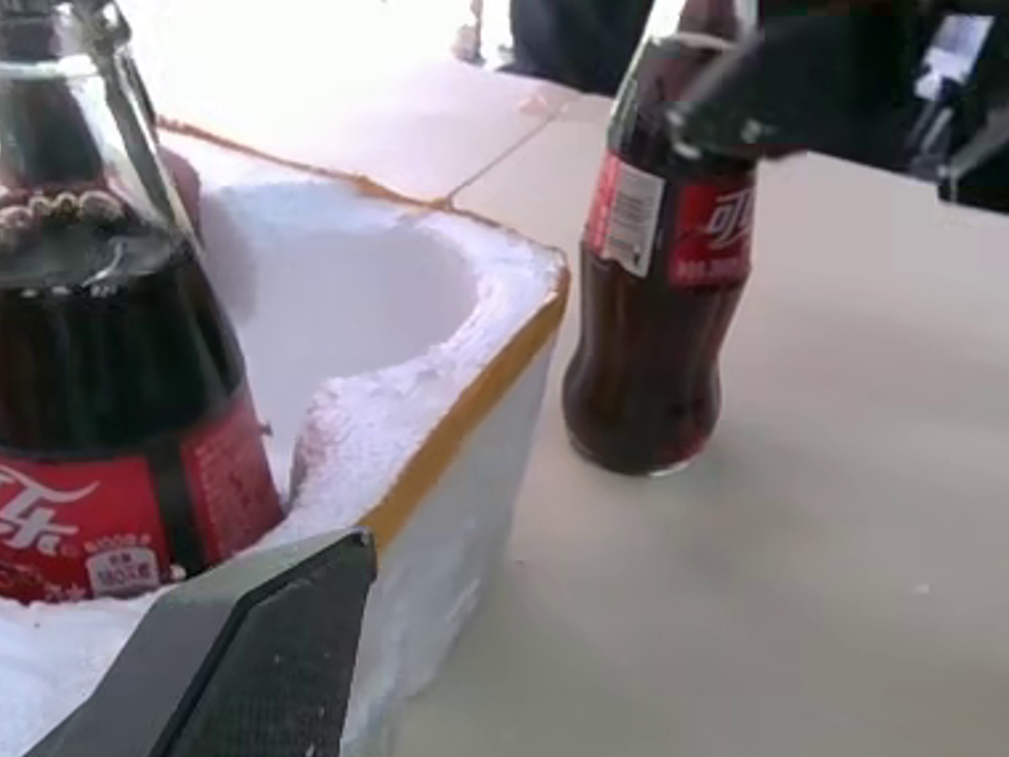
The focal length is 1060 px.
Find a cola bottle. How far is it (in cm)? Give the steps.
Position in the image: (665, 256)
Opposite edges: (601, 175), (751, 193)
Apparent size = √((751 − 601)² + (193 − 175)²) = 151 px
True size ≈ 4.5 cm
Distance = focal length × true size ÷ apparent size = 1060 × 4.5 ÷ 151 = 31.6 cm
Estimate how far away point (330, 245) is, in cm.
27.0
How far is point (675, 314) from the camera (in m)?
0.33
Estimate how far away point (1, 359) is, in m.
0.15
